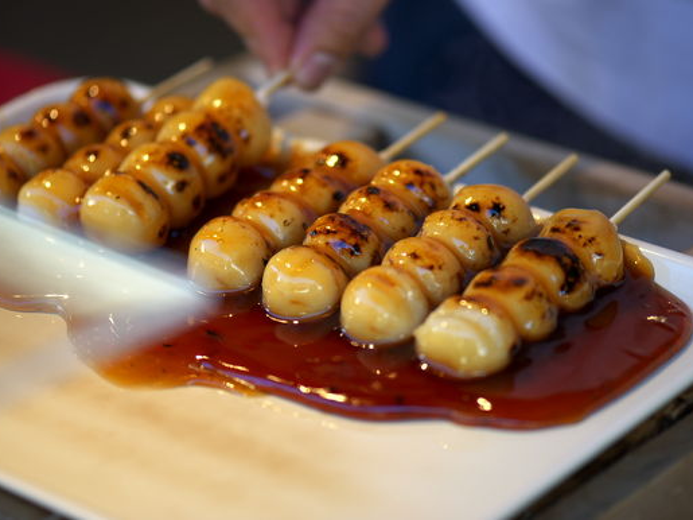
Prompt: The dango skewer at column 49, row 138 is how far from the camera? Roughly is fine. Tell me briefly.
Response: Estimated at 30 in.

